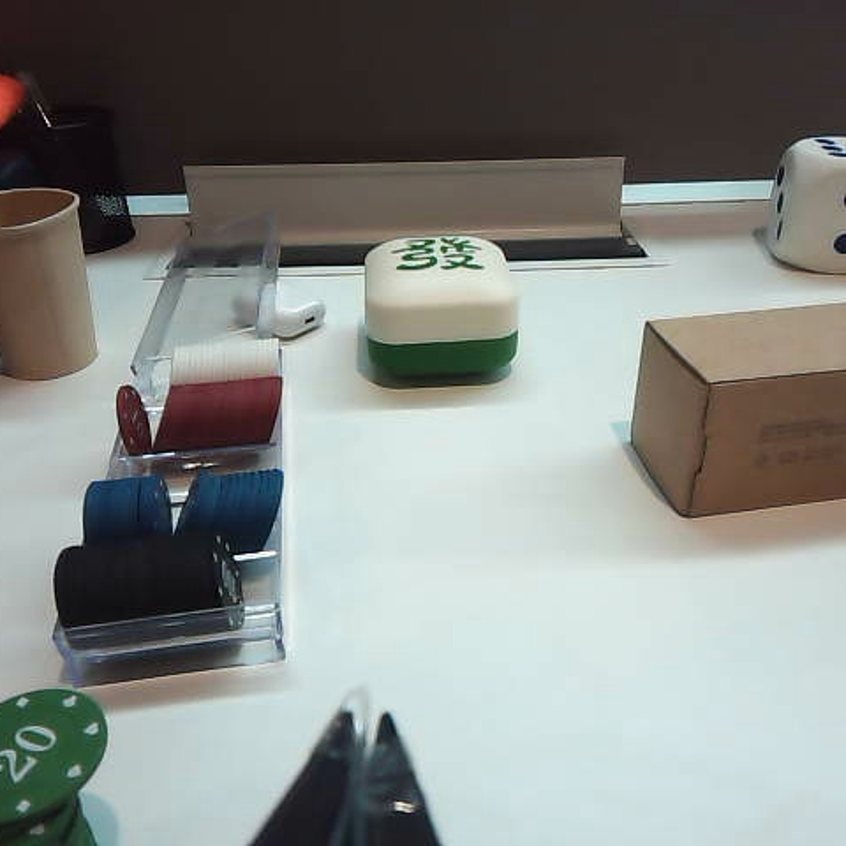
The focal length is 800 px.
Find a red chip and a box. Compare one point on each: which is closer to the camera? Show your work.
Red chip: at (129, 404), depth ≈ 37.6 cm
Box: at (783, 406), depth ≈ 33.2 cm
Depths: 33.2 < 37.6
Closer to the camera: box
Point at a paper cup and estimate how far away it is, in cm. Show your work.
Location: (14, 238)
Edge pixels: (2, 190), (27, 377)
Size in pixels = sqrt((27 - 2)^2 + (377 - 190)^2) = 189 px
Physical size ≈ 10.8 cm
Distance from the camera = focal length * physical size / size in pixels = 800 * 10.8 / 189 = 45.7 cm
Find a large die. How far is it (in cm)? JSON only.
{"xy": [841, 201], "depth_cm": 56.5}
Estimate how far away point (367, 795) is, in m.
0.242
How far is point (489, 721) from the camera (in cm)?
26.6
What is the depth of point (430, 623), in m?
0.303
